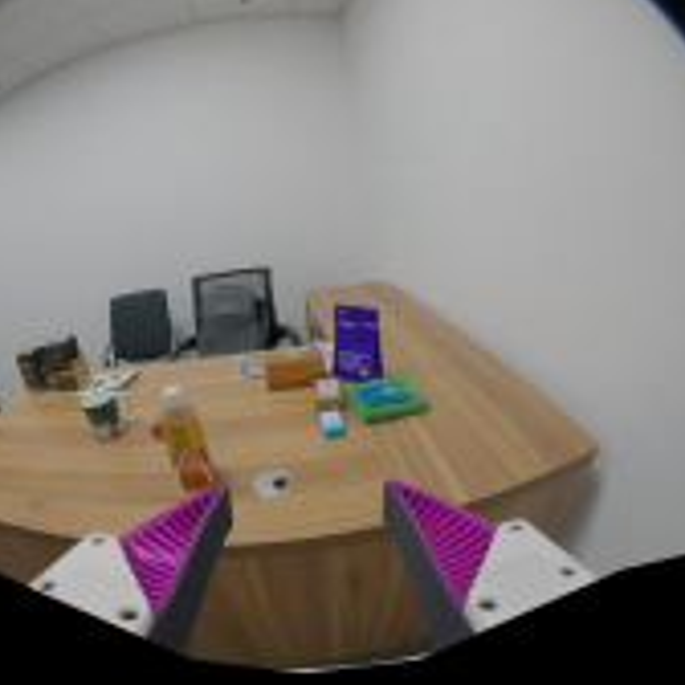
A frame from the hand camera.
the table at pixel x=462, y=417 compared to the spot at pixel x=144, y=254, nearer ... the table at pixel x=462, y=417
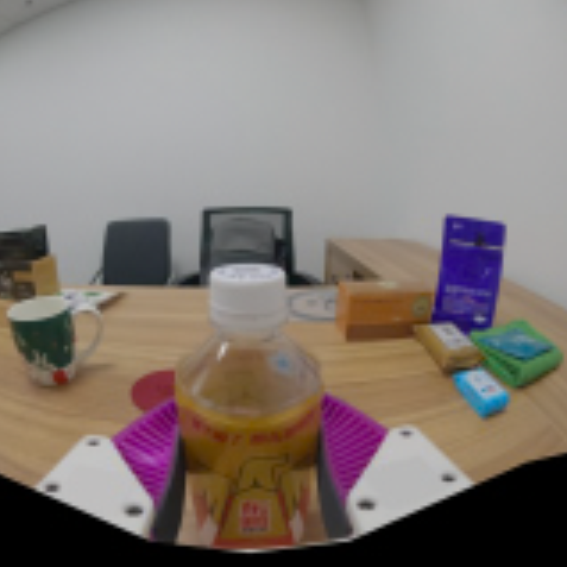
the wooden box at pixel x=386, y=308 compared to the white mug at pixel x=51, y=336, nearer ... the white mug
